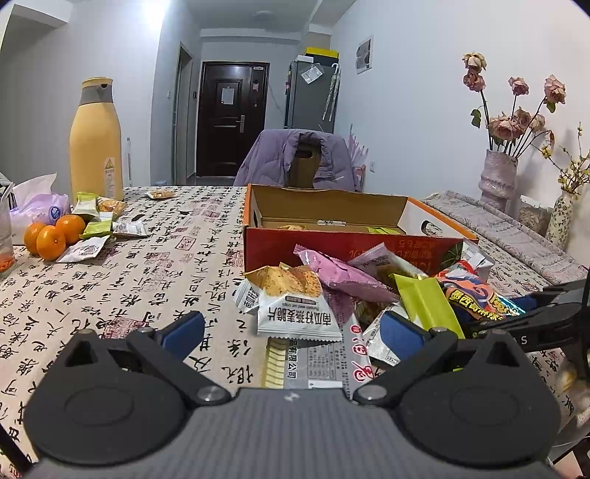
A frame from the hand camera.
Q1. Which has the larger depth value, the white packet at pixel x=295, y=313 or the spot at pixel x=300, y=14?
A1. The spot at pixel x=300, y=14

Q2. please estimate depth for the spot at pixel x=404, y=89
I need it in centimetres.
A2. 147.4 centimetres

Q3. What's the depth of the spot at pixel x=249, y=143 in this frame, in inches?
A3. 179.6 inches

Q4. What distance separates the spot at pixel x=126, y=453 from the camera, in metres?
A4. 0.033 metres

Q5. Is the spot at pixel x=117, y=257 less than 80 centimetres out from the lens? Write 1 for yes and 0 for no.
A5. 1

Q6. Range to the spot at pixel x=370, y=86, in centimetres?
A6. 199.2 centimetres

